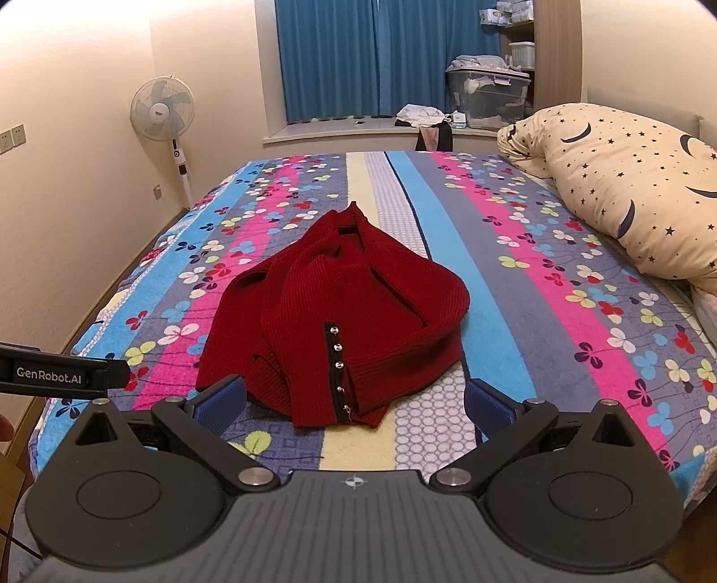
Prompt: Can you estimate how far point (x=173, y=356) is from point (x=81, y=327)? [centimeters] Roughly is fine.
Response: 128 centimeters

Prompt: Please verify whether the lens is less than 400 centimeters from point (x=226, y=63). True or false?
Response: true

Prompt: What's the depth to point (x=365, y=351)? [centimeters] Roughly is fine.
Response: 51 centimeters

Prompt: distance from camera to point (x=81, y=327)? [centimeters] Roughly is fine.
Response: 127 centimeters

